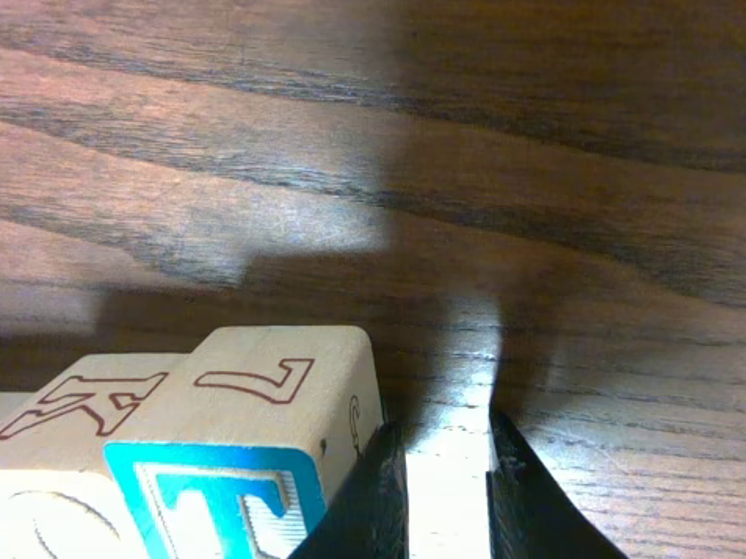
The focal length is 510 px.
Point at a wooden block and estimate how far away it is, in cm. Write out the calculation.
Position in the image: (234, 456)
Edge pixels: (108, 445), (367, 441)
Size in the image = sqrt((367 - 108)**2 + (445 - 441)**2) = 259 px
Actual size ~ 3.7 cm
Depth = focal length * actual size / size in the image = 510 * 3.7 / 259 = 7.3 cm
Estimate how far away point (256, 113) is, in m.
0.08
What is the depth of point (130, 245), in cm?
8.9
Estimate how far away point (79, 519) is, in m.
0.08
